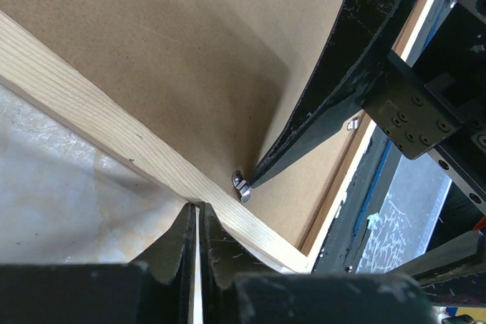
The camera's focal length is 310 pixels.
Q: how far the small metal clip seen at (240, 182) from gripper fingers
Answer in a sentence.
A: The gap between the jaw tips and the small metal clip seen at (240, 182) is about 4 cm.
